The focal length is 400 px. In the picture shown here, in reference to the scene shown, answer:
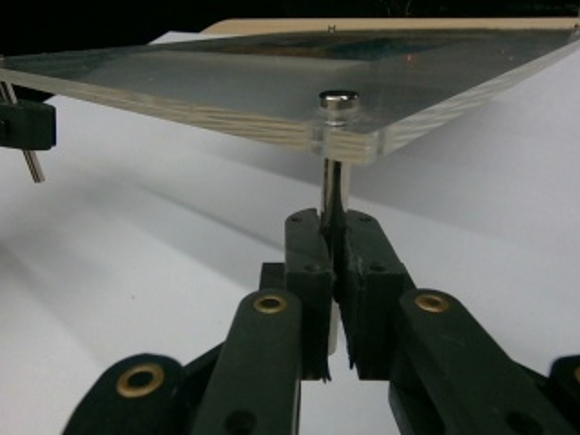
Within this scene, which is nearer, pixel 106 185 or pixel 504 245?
pixel 504 245

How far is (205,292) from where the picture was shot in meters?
0.205

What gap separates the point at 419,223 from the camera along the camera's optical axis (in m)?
0.203

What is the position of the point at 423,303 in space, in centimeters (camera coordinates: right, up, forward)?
(2.3, -1.5, 6.9)

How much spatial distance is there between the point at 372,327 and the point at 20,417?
0.185 meters

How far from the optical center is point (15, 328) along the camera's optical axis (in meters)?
0.218

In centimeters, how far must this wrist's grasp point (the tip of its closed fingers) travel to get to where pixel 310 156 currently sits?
16.4

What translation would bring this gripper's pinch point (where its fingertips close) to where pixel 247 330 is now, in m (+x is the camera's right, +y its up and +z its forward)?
(-0.016, -0.012, -0.050)

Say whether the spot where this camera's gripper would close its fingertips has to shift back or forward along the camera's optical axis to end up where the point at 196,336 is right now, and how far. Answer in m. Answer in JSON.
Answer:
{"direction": "forward", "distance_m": 0.075}

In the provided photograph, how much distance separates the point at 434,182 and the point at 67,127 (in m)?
0.376

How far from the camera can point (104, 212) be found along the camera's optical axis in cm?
28.1

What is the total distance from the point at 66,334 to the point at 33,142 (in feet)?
0.344

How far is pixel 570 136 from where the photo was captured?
22.0 centimetres

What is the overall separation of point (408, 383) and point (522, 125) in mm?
224

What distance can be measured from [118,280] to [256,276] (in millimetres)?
85

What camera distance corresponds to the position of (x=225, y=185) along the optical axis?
269 mm

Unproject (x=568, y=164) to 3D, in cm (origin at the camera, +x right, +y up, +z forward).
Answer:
(14.8, 2.8, 20.6)

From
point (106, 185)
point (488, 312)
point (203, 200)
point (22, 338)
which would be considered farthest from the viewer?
point (106, 185)

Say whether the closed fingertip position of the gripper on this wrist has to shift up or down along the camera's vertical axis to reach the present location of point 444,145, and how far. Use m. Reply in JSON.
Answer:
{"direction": "up", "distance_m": 0.051}

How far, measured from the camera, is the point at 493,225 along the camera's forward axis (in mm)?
190

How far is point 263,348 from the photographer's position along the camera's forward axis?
0.059 meters

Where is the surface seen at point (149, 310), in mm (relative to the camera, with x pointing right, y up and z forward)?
(-73, -49, 205)

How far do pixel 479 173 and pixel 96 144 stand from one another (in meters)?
0.325

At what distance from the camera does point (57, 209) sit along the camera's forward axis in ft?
0.982

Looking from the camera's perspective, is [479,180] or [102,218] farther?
[102,218]

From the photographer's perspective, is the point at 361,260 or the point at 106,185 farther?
the point at 106,185

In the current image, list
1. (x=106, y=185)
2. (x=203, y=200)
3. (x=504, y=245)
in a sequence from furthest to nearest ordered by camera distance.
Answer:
(x=106, y=185), (x=203, y=200), (x=504, y=245)
